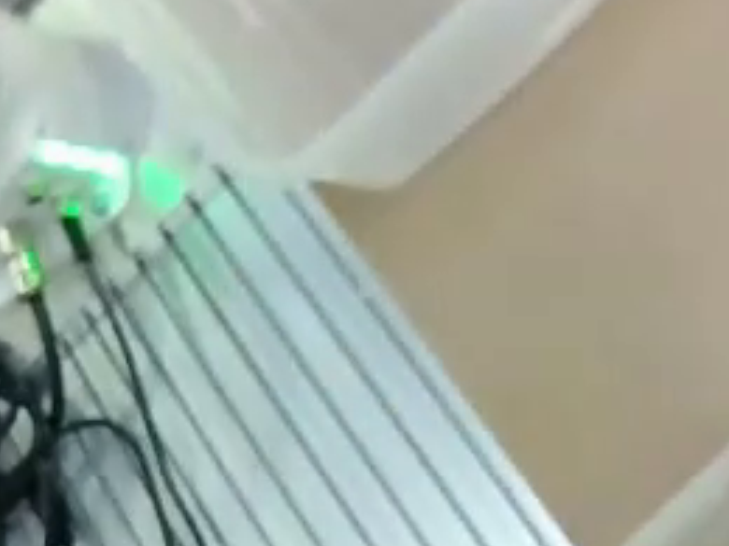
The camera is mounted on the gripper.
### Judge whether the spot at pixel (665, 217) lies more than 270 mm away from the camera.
Yes

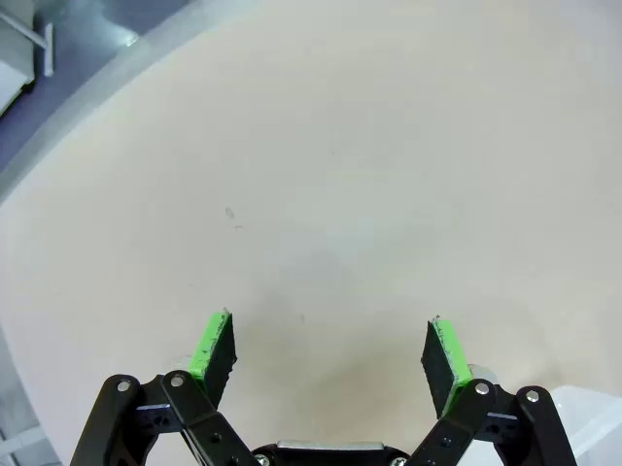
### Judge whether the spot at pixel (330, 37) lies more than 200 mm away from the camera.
Yes

